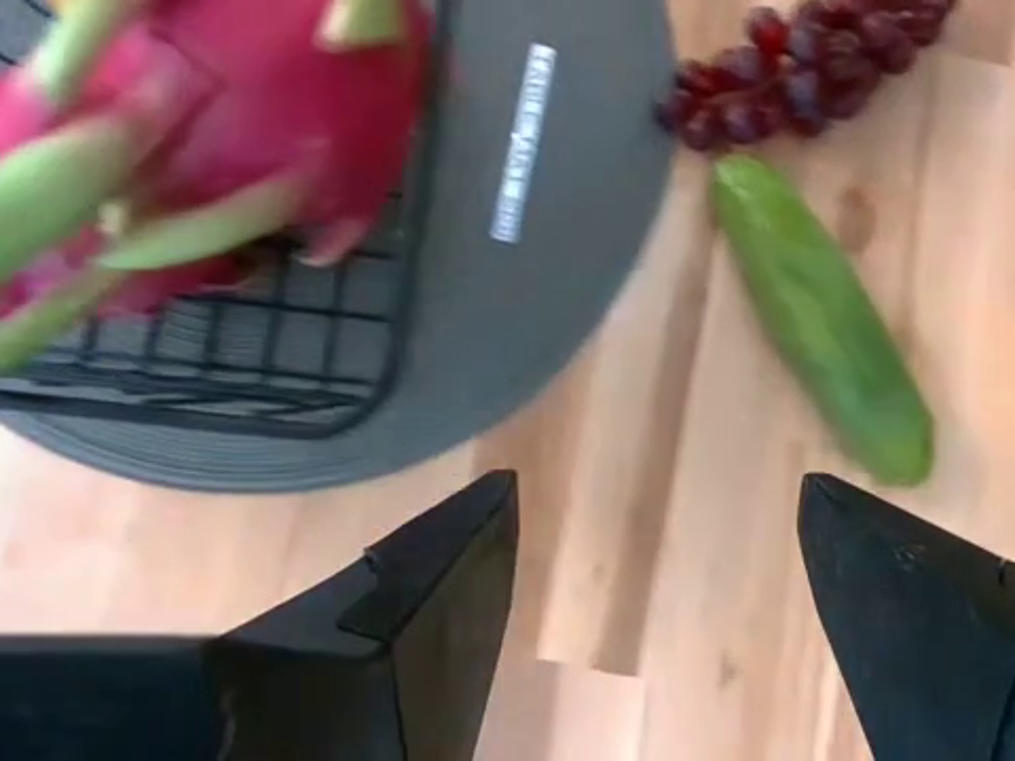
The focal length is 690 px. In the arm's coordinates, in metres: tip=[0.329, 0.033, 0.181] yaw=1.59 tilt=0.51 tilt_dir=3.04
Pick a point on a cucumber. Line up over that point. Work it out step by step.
Cucumber: at (817, 318)
Spot straight below the gripper: (603, 502)
Offset right in the picture ≈ 0.085 m
Offset up in the picture ≈ 0.075 m
Picture right, in the arm's axes = (cos(yaw), sin(yaw)) = (cos(1.59), sin(1.59)) = (-0.019, 1.000)
Picture up, in the arm's axes = (-sin(yaw), cos(yaw)) = (-1.000, -0.019)
Move = offset right · picture right + offset up · picture up = 0.085 · (-0.019, 1.000) + 0.075 · (-1.000, -0.019) = (-0.077, 0.084) m
New position = tip + move = (0.329, 0.033) + (-0.077, 0.084) = (0.252, 0.117) m
Distance to move = √((-0.077)² + 0.084²) = 0.114 m
Lined up before moving (within 0.02 m)? 0.114 ≥ 0.02, so no
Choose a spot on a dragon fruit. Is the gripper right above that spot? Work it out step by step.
Dragon fruit: at (206, 127)
Spot straight below the gripper: (603, 502)
Offset right in the picture ≈ -0.110 m
Offset up in the picture ≈ 0.095 m
Picture right, in the arm's axes = (cos(yaw), sin(yaw)) = (cos(1.59), sin(1.59)) = (-0.019, 1.000)
Picture up, in the arm's axes = (-sin(yaw), cos(yaw)) = (-1.000, -0.019)
Move = offset right · picture right + offset up · picture up = -0.110 · (-0.019, 1.000) + 0.095 · (-1.000, -0.019) = (-0.093, -0.112) m
New position = tip + move = (0.329, 0.033) + (-0.093, -0.112) = (0.236, -0.079) m
Distance to move = √((-0.093)² + (-0.112)²) = 0.146 m
Lined up (within 0.02 m)? 0.146 ≥ 0.02, so no
